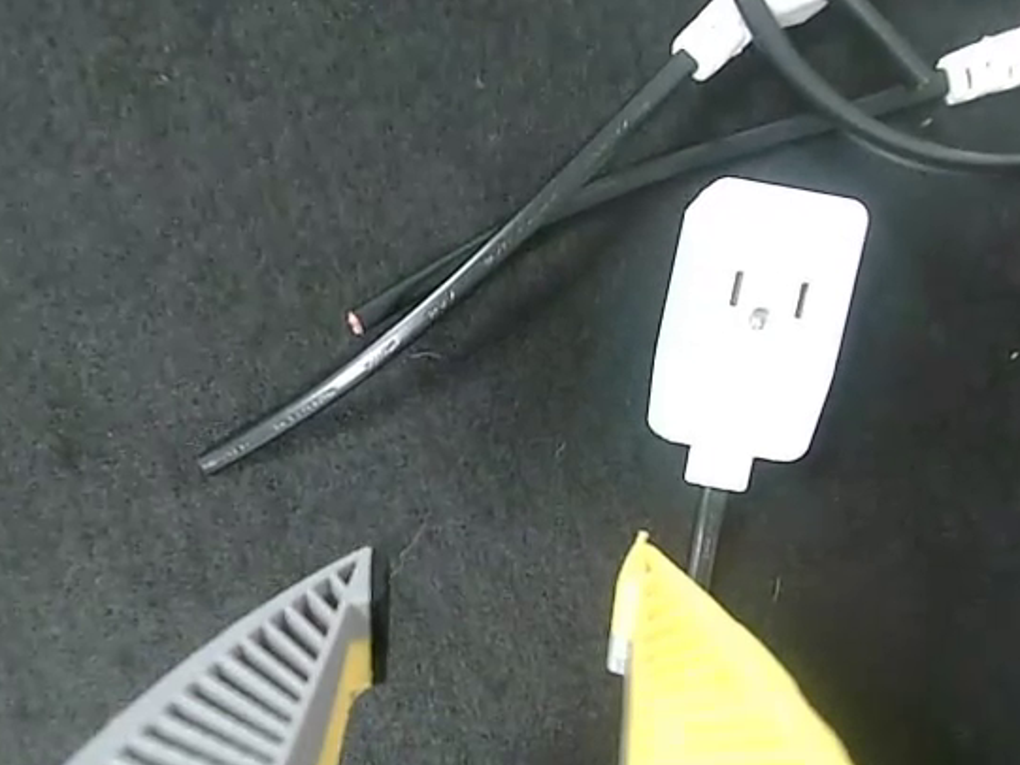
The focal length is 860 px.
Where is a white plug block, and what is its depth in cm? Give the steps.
Position in the image: (768, 260)
Opposite edges: (718, 487), (783, 187)
Size in pixels = sqrt((783 - 718)^2 + (487 - 187)^2) = 307 px
Real size ≈ 5.6 cm
Distance from the camera = focal length * real size / size in pixels = 860 * 5.6 / 307 = 15.7 cm
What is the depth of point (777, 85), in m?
0.17
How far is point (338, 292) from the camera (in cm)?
18.2
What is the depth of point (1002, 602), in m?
0.18
